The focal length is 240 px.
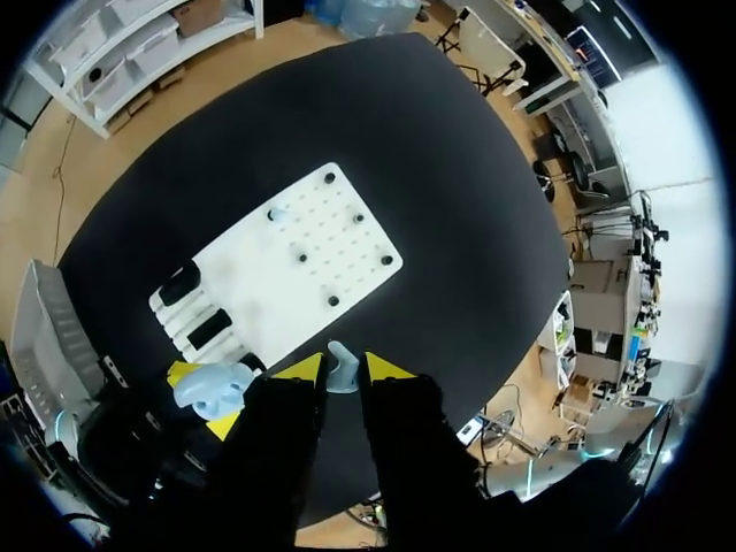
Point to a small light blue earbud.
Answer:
(342,368)

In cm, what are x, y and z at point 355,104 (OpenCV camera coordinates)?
(0.4, -23.8, 29.5)

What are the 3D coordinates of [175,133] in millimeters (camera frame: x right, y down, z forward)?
(-250, -189, 234)

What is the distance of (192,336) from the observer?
217 mm

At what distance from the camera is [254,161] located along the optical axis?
265 millimetres

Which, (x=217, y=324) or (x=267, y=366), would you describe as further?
(x=267, y=366)

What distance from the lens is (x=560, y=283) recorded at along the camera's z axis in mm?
411

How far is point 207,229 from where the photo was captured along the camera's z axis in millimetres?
252

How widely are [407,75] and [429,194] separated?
0.233 meters

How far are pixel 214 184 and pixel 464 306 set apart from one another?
0.381 m

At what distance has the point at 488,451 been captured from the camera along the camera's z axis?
1.333 metres

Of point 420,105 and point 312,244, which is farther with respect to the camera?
point 420,105

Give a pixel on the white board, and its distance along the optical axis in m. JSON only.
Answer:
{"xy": [312, 259], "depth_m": 0.276}

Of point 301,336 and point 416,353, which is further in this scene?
point 416,353

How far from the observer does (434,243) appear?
32.1 centimetres

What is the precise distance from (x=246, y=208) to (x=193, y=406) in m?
0.220

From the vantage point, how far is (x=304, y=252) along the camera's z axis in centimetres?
27.3

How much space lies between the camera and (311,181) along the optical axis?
0.275m

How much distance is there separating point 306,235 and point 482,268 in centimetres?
26.7
